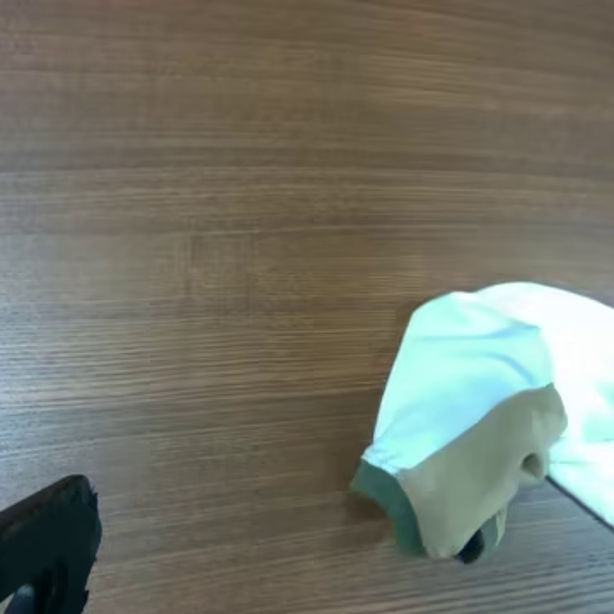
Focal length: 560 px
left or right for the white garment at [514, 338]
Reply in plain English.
Right for the white garment.
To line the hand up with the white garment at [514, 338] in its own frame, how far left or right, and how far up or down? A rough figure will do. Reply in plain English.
It's 9 cm to the right and 9 cm down in the gripper's frame.
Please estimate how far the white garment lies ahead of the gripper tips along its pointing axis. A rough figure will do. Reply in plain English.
The white garment is 23 cm ahead.
